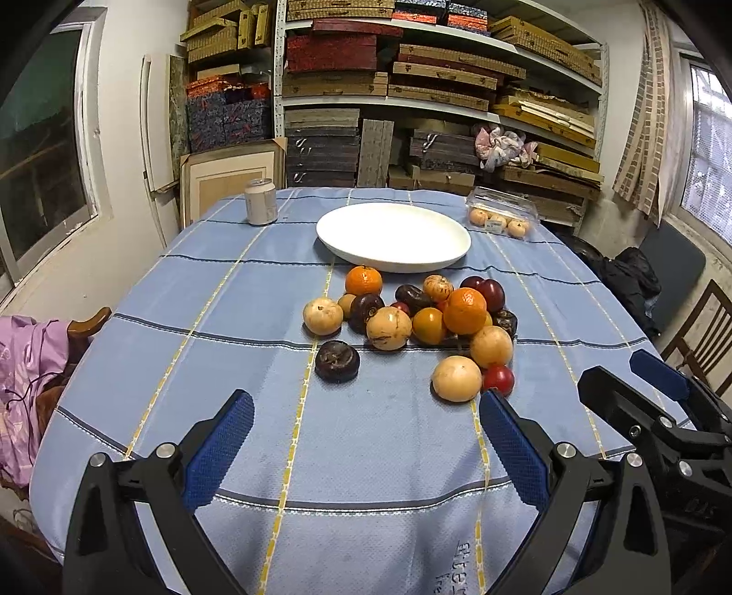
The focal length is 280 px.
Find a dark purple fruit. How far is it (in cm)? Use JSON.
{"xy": [336, 360], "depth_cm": 25.4}
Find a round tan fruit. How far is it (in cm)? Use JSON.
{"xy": [456, 376], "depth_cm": 23.6}
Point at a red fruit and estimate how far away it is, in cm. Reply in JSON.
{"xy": [497, 376], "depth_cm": 24.1}
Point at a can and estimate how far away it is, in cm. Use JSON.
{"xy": [260, 195], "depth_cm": 49.3}
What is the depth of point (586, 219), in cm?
139.1
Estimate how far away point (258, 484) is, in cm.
17.5
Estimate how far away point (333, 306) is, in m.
0.299
